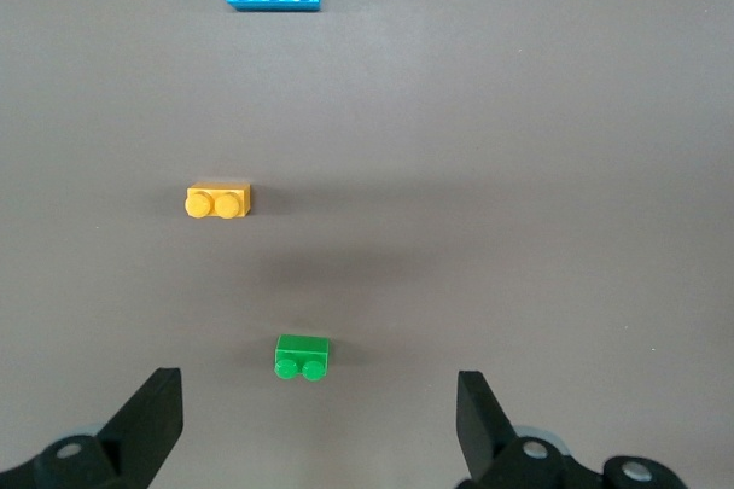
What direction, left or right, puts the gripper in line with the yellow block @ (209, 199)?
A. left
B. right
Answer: A.
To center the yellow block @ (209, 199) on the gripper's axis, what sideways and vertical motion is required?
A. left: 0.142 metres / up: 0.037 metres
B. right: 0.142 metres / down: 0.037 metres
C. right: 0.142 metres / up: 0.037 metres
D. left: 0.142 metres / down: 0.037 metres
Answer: A.
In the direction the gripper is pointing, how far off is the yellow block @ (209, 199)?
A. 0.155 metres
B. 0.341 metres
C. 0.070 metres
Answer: B.
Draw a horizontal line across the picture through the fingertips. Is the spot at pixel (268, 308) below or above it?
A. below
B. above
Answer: B.
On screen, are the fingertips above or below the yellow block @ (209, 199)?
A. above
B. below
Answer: B.
